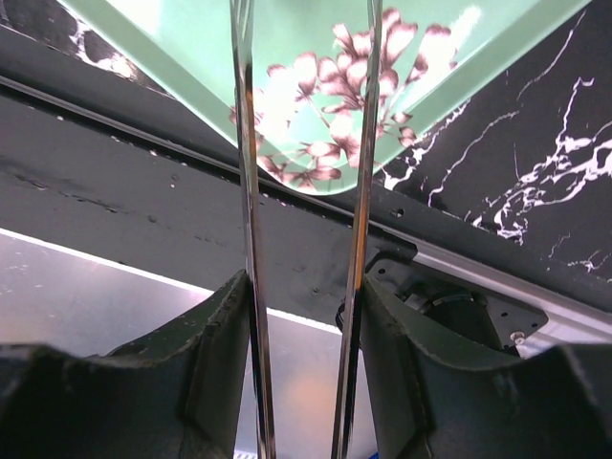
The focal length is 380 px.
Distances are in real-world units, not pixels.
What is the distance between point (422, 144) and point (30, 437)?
0.26m

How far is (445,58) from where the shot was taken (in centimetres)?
22.3

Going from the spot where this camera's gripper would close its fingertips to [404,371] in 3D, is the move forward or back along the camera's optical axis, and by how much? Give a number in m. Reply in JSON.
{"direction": "back", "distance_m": 0.070}

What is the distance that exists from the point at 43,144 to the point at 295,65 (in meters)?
0.18

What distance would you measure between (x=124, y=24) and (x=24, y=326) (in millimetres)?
336

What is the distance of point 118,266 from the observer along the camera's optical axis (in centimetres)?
33.0

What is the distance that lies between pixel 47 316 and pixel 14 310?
0.03 metres

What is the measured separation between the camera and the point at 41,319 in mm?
377

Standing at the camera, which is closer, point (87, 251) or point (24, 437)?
point (24, 437)

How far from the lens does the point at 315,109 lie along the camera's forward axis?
0.797 ft

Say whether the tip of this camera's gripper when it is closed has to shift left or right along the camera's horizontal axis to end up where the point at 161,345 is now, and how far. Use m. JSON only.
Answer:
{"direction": "left", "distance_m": 0.030}

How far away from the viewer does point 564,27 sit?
0.22 m

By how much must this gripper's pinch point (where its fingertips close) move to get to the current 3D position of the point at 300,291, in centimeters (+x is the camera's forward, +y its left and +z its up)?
(20.0, 0.7, -3.4)

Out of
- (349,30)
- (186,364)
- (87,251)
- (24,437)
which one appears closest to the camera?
(24,437)

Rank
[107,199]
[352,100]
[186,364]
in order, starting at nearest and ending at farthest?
[186,364] < [352,100] < [107,199]

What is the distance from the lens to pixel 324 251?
322 mm

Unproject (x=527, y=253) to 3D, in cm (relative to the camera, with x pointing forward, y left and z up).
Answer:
(33.7, -19.8, -1.8)

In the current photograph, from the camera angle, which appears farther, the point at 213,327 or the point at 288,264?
the point at 288,264

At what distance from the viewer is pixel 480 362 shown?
6.5 centimetres

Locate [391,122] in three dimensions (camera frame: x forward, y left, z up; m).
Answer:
(0.248, -0.054, 0.074)

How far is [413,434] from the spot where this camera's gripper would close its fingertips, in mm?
82

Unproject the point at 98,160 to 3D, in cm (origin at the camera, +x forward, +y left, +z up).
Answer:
(26.7, 15.2, 5.3)

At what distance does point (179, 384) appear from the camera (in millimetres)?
66

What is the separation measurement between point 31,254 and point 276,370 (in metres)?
0.27

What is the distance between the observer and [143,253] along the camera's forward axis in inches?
12.60

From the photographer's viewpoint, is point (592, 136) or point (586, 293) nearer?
point (592, 136)

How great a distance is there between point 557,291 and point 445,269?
0.450 feet
